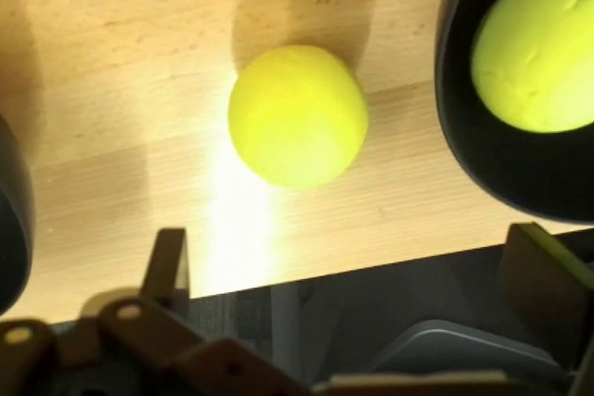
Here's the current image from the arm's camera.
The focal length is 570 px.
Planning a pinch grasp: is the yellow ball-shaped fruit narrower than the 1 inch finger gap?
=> no
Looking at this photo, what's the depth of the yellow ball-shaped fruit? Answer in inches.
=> 9
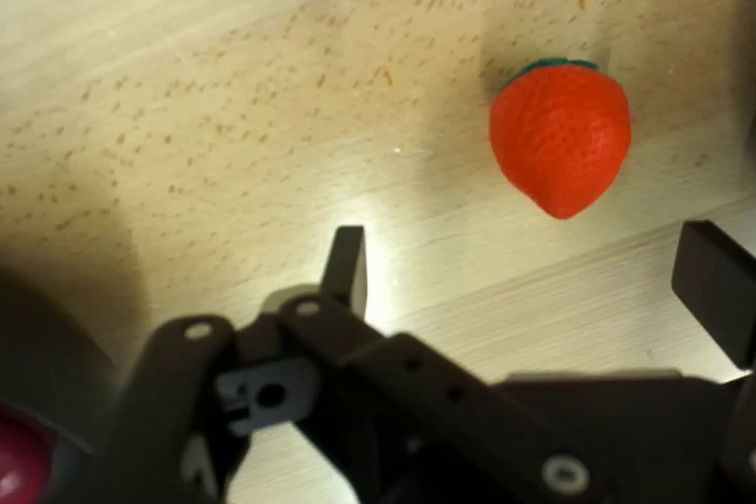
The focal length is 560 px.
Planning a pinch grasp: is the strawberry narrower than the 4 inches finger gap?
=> yes
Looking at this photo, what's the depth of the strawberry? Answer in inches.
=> 6
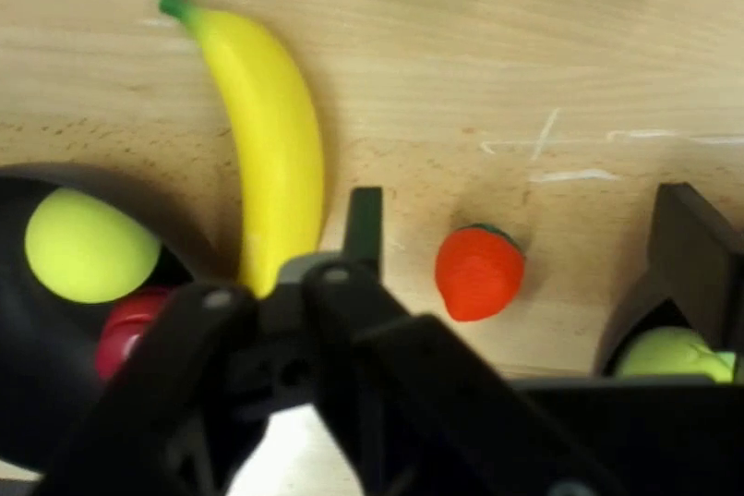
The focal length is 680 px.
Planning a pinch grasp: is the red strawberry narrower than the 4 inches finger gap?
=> yes
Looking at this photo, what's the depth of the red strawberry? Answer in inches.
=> 13
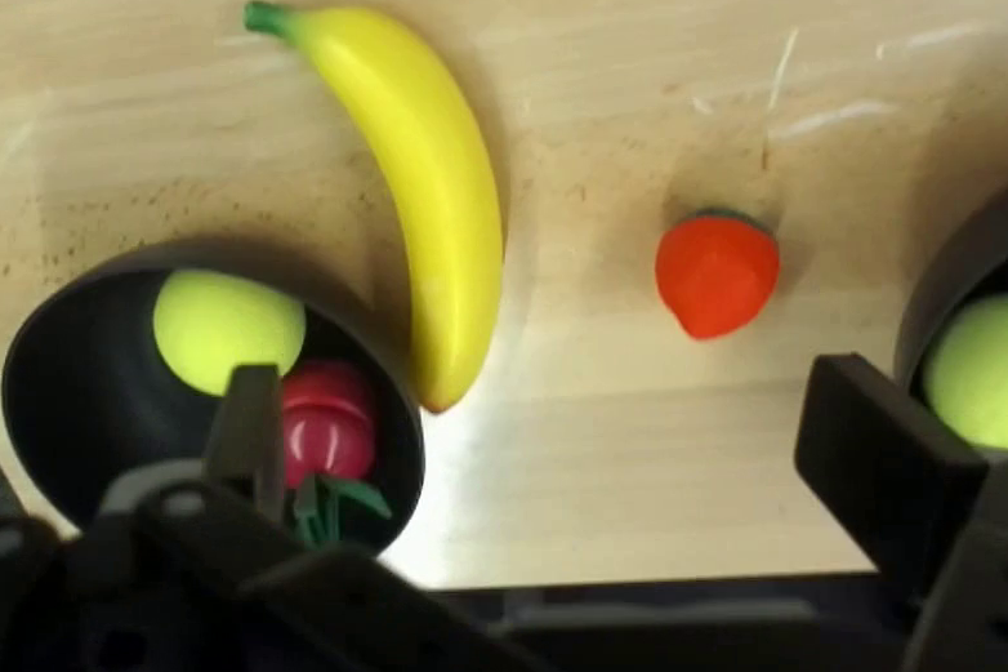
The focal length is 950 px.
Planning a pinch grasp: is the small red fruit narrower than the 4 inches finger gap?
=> yes
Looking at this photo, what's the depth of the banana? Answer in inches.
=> 13
